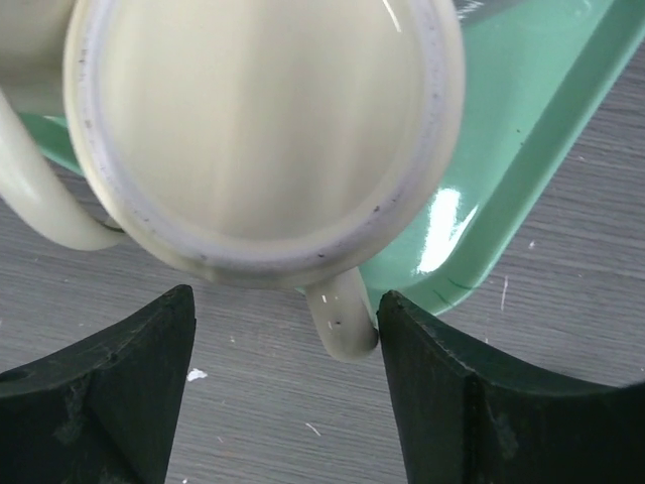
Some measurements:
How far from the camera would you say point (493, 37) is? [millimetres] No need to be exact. About 182 mm
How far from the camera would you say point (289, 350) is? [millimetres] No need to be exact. About 212 mm
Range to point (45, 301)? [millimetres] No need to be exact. About 208 mm
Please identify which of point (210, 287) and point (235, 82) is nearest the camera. Point (235, 82)
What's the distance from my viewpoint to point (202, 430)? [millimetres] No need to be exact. About 220 mm
